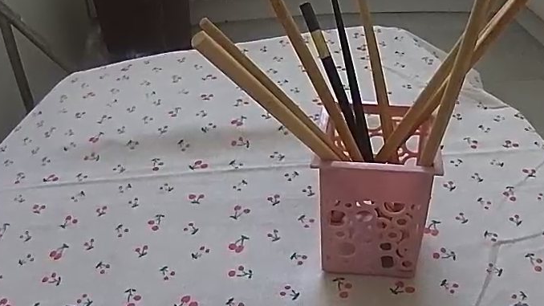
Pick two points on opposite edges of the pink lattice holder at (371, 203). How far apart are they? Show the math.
True size ≈ 6.9 cm
Edges: (320, 207), (430, 196)
Size in pixels = √((430 - 320)² + (207 - 196)²) = 111 px
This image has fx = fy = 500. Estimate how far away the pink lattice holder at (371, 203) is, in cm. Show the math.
Depth = focal length · true size / size in pixels = 500 · 6.9 / 111 = 31.1 cm
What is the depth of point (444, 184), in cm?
42.0
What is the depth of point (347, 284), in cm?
34.4
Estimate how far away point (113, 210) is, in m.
0.409
